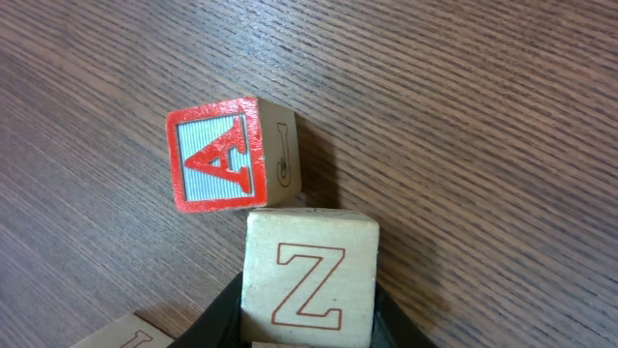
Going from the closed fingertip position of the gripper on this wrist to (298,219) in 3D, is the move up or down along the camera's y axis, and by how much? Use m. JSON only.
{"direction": "up", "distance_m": 0.024}

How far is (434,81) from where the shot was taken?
96 millimetres

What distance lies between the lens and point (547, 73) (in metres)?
0.09

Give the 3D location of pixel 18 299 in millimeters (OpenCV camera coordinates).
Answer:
(-150, 66, 162)

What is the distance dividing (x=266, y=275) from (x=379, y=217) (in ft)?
0.15

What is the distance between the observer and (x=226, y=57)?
117 mm

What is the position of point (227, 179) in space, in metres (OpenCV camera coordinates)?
(-0.021, 0.002, 0.085)

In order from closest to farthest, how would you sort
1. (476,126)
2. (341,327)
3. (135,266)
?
(341,327) < (476,126) < (135,266)

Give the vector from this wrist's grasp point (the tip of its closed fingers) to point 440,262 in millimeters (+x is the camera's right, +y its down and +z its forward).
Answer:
(43, -7, 4)

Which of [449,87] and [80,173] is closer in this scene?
[449,87]

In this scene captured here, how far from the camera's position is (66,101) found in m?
0.14

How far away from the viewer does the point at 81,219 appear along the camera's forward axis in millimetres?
145

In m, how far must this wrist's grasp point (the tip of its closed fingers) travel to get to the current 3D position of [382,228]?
0.03

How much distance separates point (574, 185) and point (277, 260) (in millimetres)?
85

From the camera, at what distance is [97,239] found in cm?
14.3

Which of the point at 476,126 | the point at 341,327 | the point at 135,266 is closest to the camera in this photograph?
the point at 341,327

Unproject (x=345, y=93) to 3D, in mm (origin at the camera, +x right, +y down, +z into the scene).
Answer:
(13, -27, 104)

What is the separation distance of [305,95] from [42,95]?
0.13 meters

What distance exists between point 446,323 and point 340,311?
0.05 m

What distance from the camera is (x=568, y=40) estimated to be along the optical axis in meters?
0.09

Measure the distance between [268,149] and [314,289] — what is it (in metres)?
0.04

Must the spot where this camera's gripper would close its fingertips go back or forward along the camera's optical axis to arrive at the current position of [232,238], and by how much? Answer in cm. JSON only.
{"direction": "forward", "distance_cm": 2.6}

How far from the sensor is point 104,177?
139mm

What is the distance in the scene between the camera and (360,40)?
0.10 m

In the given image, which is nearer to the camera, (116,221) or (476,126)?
(476,126)

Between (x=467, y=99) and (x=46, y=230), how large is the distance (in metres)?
0.19

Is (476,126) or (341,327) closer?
(341,327)
